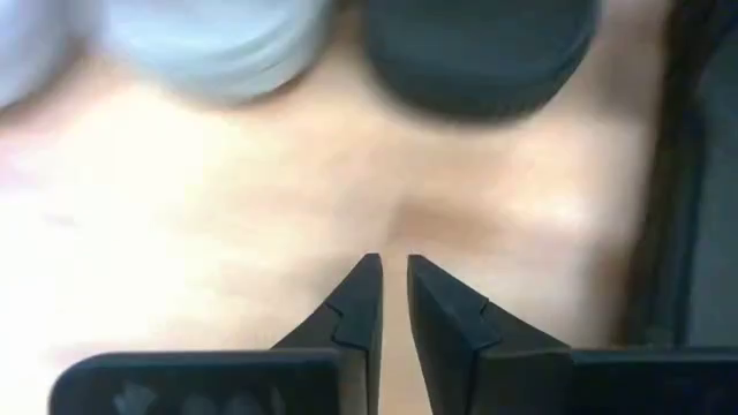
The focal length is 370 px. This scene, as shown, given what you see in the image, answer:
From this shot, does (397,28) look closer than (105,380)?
No

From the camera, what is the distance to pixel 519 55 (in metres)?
0.124

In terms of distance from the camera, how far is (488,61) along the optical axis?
0.125 meters

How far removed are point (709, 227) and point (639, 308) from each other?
3.3 cm

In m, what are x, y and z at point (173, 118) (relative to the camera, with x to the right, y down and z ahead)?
(-0.073, -0.034, 0.140)

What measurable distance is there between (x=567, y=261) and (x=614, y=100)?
0.061m

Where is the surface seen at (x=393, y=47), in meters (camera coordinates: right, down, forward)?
(0.009, -0.055, 0.128)

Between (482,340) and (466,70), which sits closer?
(482,340)

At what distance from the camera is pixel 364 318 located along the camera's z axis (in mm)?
68

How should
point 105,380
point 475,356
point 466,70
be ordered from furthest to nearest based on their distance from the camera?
point 466,70, point 475,356, point 105,380

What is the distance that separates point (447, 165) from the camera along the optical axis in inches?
5.18

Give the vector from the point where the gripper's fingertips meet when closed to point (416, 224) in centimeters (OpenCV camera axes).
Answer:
(0.6, -1.3, 1.9)

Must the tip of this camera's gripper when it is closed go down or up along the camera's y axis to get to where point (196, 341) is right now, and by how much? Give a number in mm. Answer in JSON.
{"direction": "down", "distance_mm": 25}

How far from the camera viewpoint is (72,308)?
12.7cm

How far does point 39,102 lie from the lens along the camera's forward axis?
0.144m

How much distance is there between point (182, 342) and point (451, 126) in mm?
118

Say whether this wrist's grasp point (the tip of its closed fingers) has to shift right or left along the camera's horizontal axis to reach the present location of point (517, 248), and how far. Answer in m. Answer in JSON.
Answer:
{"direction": "right", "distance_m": 0.039}

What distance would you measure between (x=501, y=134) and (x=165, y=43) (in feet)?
0.387

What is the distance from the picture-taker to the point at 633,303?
0.117 m

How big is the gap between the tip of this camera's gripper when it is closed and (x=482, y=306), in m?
0.037

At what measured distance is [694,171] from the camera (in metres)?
0.120

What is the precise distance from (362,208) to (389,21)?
66mm

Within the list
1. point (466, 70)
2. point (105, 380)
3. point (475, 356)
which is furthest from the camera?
point (466, 70)

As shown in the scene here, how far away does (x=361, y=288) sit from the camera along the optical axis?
0.081 m

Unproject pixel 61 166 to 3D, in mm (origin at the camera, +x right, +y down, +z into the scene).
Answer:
(-114, -16, 138)

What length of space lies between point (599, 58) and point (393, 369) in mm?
132

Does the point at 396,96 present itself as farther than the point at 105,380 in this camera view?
Yes
